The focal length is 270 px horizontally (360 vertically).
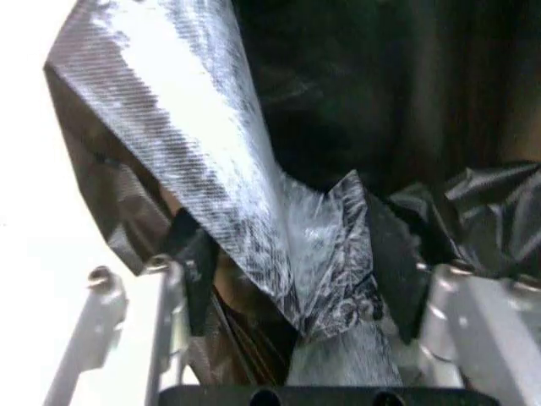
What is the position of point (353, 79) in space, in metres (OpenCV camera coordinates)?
(0.044, -0.050, 0.145)

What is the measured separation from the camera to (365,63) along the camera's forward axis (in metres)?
0.143

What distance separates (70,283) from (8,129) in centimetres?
11.6

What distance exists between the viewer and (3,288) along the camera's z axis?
0.230 metres

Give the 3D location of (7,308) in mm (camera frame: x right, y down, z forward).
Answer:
(-238, 70, 241)

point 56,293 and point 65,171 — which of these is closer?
point 65,171

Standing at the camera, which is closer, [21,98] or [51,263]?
[21,98]

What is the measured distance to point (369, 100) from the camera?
148mm

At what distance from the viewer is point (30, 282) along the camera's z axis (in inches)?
9.14

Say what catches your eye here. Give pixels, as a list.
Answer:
- garbage bag (313,245)

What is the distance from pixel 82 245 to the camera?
226mm

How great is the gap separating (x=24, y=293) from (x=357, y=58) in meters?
0.305

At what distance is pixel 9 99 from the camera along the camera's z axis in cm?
16.2

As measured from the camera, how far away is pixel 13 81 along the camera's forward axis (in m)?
0.158

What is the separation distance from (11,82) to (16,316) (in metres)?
0.180

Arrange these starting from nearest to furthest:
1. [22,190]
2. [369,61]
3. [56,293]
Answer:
[369,61] → [22,190] → [56,293]

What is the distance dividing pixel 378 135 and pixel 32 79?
0.205 m

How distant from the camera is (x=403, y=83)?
145 millimetres
